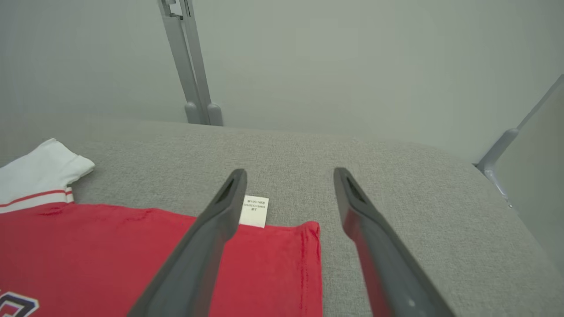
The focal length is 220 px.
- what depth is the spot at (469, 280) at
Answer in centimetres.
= 19.8
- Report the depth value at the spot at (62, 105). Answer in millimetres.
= 691
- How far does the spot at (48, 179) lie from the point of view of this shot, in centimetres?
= 22.7
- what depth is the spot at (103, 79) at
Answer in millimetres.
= 623
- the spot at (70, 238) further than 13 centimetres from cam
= yes
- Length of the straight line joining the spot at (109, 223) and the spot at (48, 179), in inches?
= 4.1
